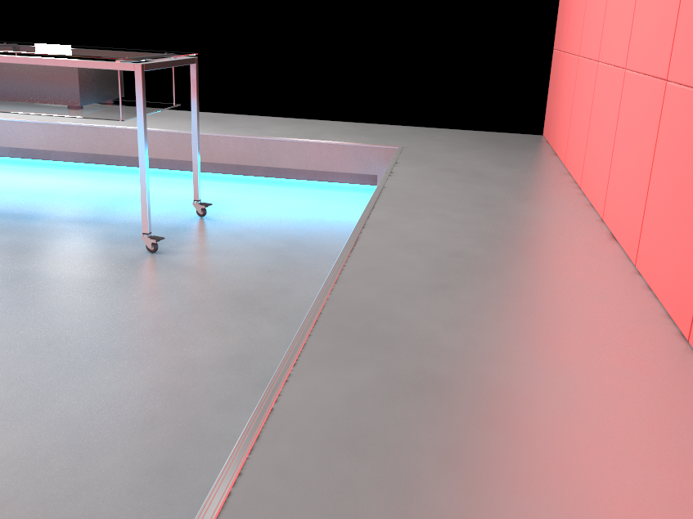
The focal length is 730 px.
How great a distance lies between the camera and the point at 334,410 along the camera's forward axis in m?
1.19

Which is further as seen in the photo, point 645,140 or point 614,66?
point 614,66

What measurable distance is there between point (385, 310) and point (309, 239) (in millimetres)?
1371

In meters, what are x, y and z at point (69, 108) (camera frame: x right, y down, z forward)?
(-1.03, -0.56, 2.74)

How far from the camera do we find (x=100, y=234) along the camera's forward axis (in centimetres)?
289

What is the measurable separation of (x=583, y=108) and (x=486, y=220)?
37.2 inches

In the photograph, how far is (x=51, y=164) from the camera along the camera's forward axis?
4.08 m

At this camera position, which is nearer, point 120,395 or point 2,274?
point 120,395

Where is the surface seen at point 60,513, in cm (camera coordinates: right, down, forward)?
(-50, 45, 131)

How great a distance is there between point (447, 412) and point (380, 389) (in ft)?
0.42

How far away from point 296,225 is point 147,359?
1.34m

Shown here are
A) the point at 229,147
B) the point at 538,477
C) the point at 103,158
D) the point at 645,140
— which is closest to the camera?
the point at 538,477

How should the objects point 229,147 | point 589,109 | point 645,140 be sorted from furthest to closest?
point 229,147, point 589,109, point 645,140

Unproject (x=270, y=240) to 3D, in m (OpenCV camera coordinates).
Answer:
(-0.30, -0.08, 2.90)

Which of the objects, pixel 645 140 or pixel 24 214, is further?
pixel 24 214

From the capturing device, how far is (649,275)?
1816 mm

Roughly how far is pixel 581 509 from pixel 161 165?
3519 millimetres

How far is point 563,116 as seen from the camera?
3.53m

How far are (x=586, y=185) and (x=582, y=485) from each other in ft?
6.42

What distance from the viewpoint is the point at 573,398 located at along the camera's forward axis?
1.25m

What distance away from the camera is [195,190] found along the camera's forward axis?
3.15m

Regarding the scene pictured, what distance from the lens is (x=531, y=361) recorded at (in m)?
1.38

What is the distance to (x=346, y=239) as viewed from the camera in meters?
2.97
